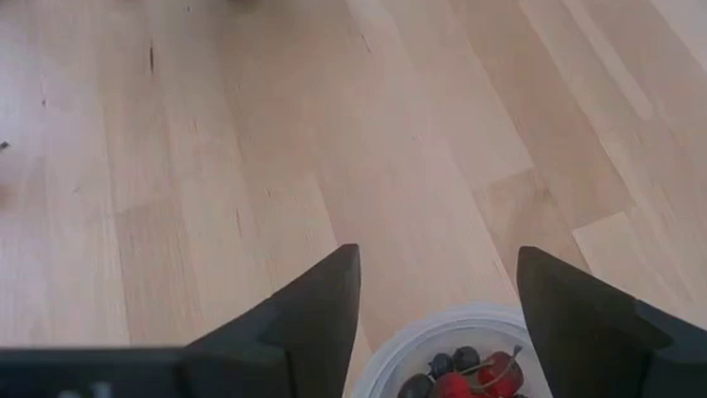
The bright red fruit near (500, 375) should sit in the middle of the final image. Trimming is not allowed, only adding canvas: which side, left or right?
Right.
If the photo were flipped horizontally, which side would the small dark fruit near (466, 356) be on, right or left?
Left.
